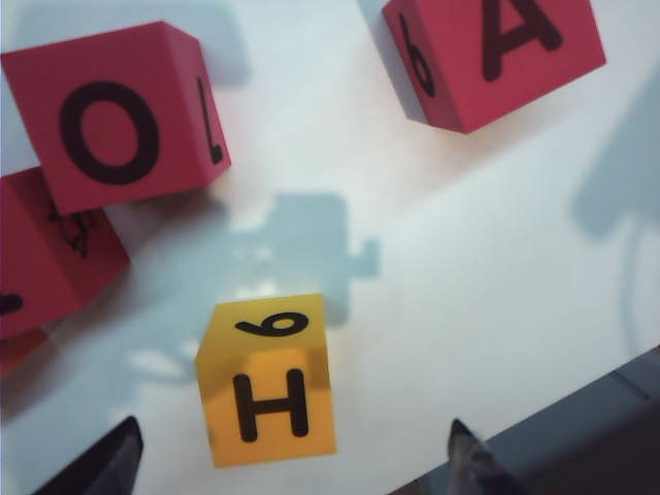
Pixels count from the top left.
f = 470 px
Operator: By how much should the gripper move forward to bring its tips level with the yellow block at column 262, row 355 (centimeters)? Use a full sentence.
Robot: The yellow block at column 262, row 355 lies ahead of the gripper tips, along the gripper axis, by 7 cm.
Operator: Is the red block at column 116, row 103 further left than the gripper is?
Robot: yes
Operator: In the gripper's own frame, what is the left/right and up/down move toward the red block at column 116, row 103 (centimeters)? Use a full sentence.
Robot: The alignment correction needed for the red block at column 116, row 103 in gripper coordinates is 6 cm to the left and 5 cm up.
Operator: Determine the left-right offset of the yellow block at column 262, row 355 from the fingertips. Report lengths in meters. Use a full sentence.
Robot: Lining my fingers up with the yellow block at column 262, row 355 takes a sideways move of 0.02 m to the left.
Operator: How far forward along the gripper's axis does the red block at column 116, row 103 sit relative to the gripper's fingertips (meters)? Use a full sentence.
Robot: The red block at column 116, row 103 lies ahead of the gripper tips, along the gripper axis, by 0.08 m.
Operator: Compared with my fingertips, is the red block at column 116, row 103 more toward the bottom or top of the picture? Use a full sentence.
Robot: The red block at column 116, row 103 is nearer the top of the picture than the fingertips.
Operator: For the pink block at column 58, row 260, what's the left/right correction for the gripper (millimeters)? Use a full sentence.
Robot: The TCP must translate sideways to align with the pink block at column 58, row 260, by 86 mm to the left.
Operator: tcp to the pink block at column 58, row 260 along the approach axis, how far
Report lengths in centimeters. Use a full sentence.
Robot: Along the gripper's pointing direction, the pink block at column 58, row 260 lies ahead of the fingertips by 7 cm.
